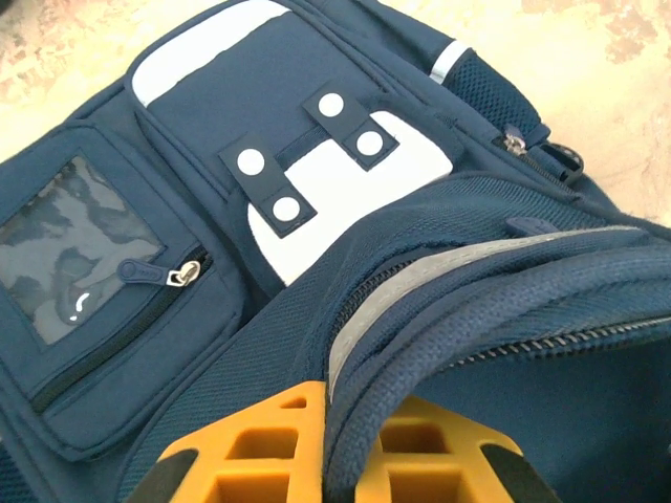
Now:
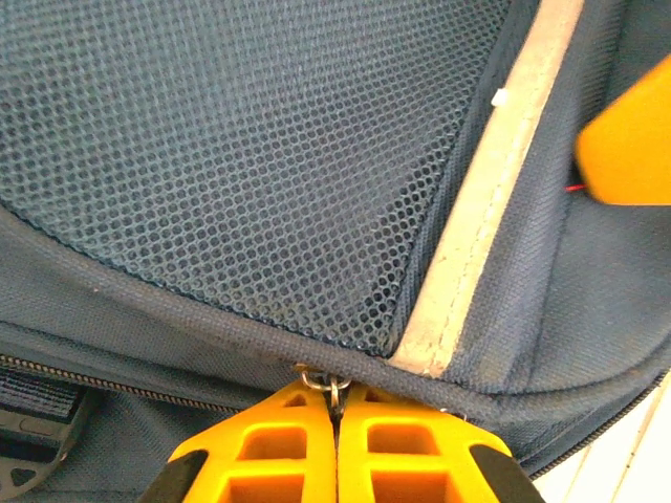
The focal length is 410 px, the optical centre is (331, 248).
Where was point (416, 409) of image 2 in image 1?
on the gripper
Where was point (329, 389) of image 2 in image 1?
moved
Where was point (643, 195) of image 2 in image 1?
out of view
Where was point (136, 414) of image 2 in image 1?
out of view
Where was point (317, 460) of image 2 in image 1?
on the gripper
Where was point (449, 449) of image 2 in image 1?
on the gripper
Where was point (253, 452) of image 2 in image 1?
on the gripper
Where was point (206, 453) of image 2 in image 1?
on the gripper
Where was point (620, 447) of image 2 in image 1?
out of view
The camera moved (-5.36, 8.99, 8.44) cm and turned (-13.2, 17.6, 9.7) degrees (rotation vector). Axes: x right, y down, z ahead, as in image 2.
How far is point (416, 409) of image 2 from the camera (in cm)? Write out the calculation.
Same point in image 1: it moves with the camera, so can't triangulate
Depth ≈ 7.4 cm
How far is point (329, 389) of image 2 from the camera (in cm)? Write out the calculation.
Same point in image 1: it moved, so can't triangulate
Depth ≈ 8.2 cm
